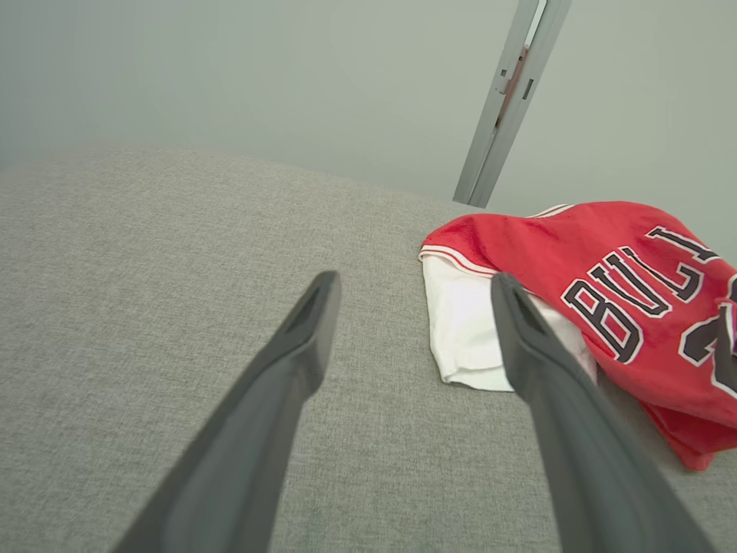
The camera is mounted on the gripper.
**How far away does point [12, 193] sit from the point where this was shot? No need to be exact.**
approximately 31 centimetres

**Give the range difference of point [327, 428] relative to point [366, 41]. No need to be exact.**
approximately -42 centimetres

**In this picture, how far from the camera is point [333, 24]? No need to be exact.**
approximately 61 centimetres

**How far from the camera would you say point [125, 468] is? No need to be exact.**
approximately 17 centimetres

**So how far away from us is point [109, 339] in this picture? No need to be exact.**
approximately 21 centimetres

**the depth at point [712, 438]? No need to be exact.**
approximately 19 centimetres

